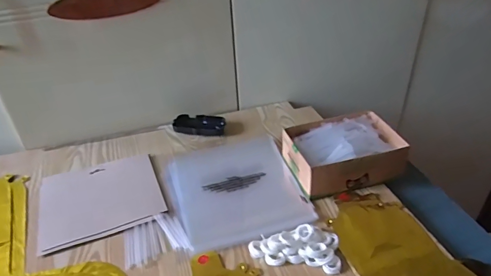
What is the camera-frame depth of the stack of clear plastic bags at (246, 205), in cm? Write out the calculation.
Edges: (178, 209), (294, 176)
Actual span parallel to the image plane ≈ 21.2 cm
Span in pixels = √((294 − 178)² + (209 − 176)²) = 121 px
Focal length ≈ 370 px
Distance = focal length × actual span ÷ span in pixels = 370 × 21.2 ÷ 121 = 64.8 cm
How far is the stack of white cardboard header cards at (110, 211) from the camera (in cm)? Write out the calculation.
Edges: (37, 220), (158, 183)
Actual span parallel to the image plane ≈ 21.9 cm
Span in pixels = √((158 − 37)² + (220 − 183)²) = 127 px
Distance = focal length × actual span ÷ span in pixels = 370 × 21.9 ÷ 127 = 63.8 cm
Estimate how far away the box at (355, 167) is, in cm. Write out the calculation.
Edges: (289, 168), (406, 141)
Actual span parallel to the image plane ≈ 21.1 cm
Span in pixels = √((406 − 289)² + (168 − 141)²) = 120 px
Distance = focal length × actual span ÷ span in pixels = 370 × 21.1 ÷ 120 = 65.1 cm
